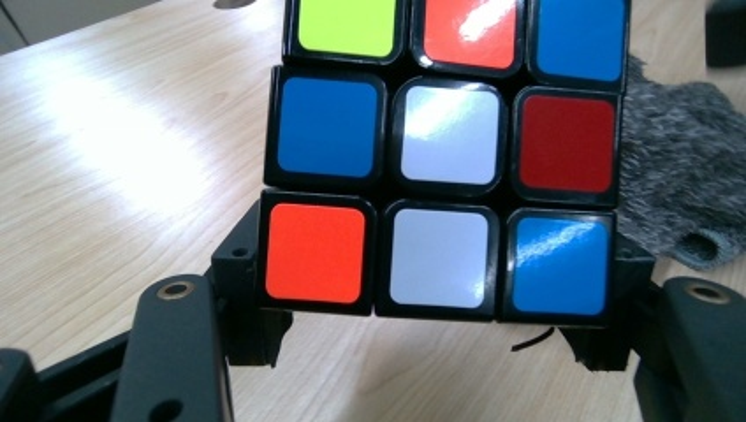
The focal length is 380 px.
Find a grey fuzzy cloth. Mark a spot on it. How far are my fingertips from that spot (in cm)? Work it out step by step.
Where the fingertips would meet: pixel (407, 218), depth ≈ 11.2 cm
Grey fuzzy cloth: pixel (681, 189), depth ≈ 15.7 cm
Forward = object depth - fingertip depth = 15.7 - 11.2 = 4.5 cm
Right of the fingertips ≈ 11.8 cm
Down from the fingertips ≈ -1.1 cm
Distance = √(forward² + right² + down²) = √(4.5² + 11.8² + (-1.1)²) = 12.7 cm
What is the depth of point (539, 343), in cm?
14.7
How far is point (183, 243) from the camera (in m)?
0.191
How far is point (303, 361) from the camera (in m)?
0.147
